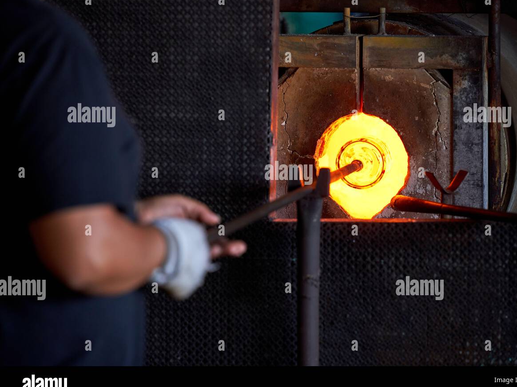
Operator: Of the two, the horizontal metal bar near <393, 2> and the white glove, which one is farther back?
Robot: the horizontal metal bar
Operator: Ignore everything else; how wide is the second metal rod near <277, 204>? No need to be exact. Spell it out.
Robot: two centimetres
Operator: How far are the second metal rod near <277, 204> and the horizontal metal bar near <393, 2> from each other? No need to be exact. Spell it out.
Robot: one hundred nine centimetres
